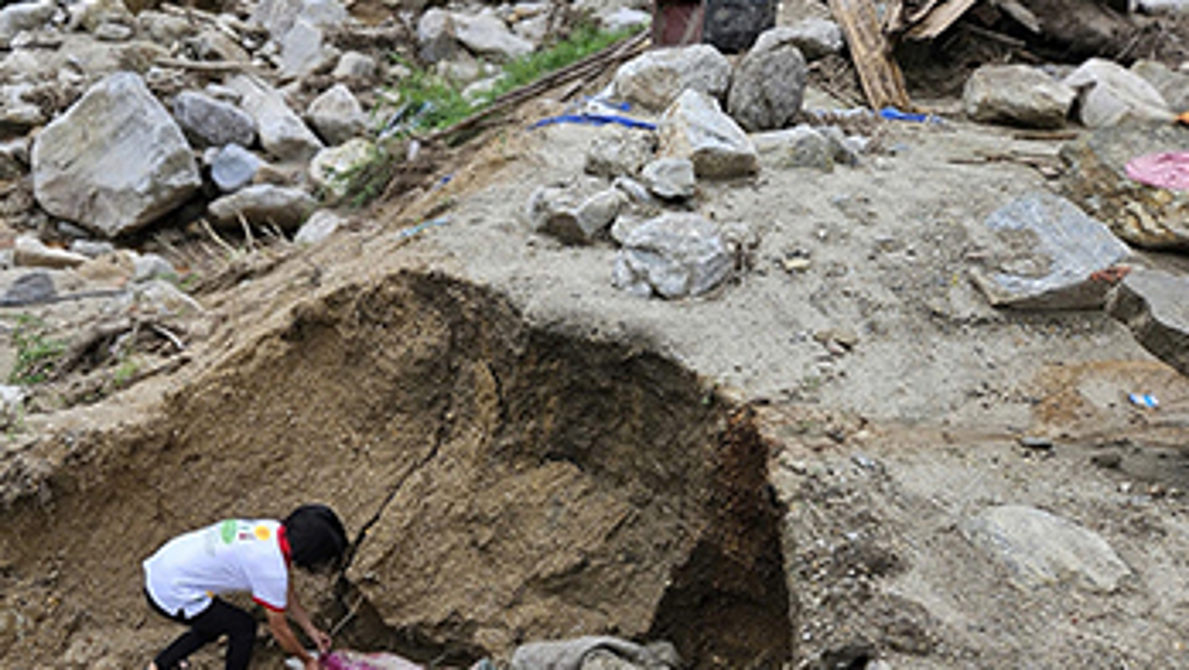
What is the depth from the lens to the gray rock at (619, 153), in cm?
489.5
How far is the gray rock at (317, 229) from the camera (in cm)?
620.9
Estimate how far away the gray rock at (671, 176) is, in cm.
455.9
